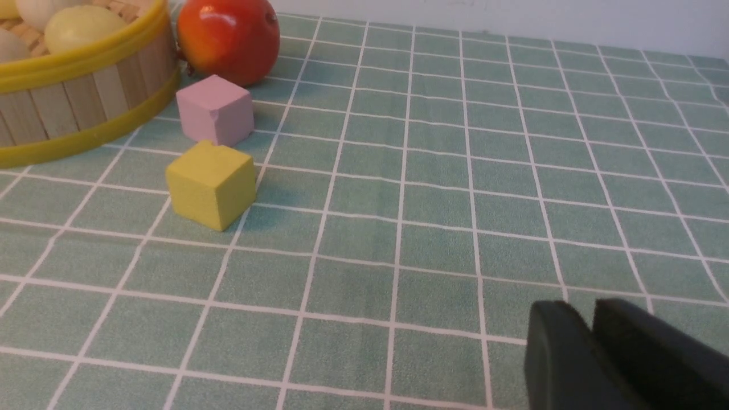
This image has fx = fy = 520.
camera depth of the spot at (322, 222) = 31.6 centimetres
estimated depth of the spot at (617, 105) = 45.2 centimetres
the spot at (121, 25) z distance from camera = 36.4 centimetres
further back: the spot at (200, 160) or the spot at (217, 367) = The spot at (200, 160)
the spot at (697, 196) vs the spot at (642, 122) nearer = The spot at (697, 196)
